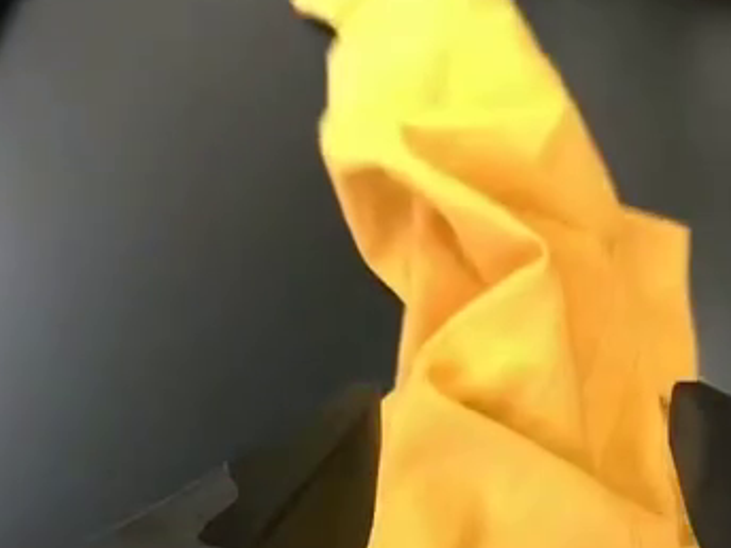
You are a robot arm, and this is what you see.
whats closer to the camera the spot at pixel (202, 506) or the spot at pixel (9, 387) Answer: The spot at pixel (202, 506).
Could you estimate how far the spot at pixel (141, 362) is from the camera? No need to be exact. Answer: 294 mm.
What's the camera depth reading for the spot at pixel (309, 107)? No need to be exact. Answer: 312 mm.
How far does the spot at pixel (154, 217) lie from the point of view of this shot? No need to be exact. Answer: 312 mm.
